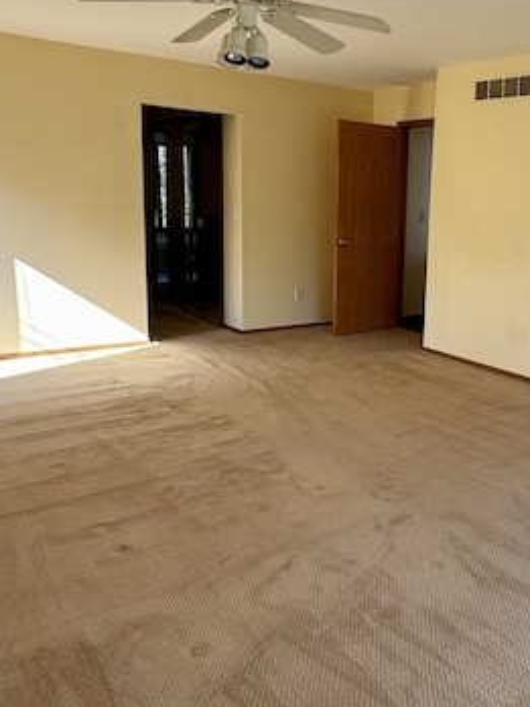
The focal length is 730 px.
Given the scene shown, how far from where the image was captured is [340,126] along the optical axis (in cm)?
602

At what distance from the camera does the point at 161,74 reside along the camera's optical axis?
5854 mm

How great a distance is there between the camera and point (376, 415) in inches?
171

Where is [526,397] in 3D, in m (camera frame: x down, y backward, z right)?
(0.29, -4.71, 1.79)

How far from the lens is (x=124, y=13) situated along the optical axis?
14.4ft

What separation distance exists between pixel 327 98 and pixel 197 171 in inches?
85.6

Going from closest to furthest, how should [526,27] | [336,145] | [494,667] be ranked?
[494,667]
[526,27]
[336,145]

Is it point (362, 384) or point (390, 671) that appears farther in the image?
point (362, 384)

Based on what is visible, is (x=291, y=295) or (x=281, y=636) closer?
(x=281, y=636)

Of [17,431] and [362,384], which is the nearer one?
[17,431]

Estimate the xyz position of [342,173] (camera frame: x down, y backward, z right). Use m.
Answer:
(-1.54, -6.14, 0.70)

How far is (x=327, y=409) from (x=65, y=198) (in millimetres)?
2661

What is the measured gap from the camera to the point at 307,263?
22.6 ft

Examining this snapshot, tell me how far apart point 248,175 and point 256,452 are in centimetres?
331

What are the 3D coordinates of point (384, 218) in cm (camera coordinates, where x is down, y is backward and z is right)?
(-124, -653, 113)

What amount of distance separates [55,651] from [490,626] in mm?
1309

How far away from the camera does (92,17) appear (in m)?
4.58

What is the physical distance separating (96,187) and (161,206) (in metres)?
3.23

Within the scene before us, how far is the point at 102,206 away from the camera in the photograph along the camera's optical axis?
19.2 ft

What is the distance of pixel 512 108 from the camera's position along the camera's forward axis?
487 centimetres

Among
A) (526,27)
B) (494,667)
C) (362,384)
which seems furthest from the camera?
(362,384)

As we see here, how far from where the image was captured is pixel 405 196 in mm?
6593

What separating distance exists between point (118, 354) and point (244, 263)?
138 centimetres
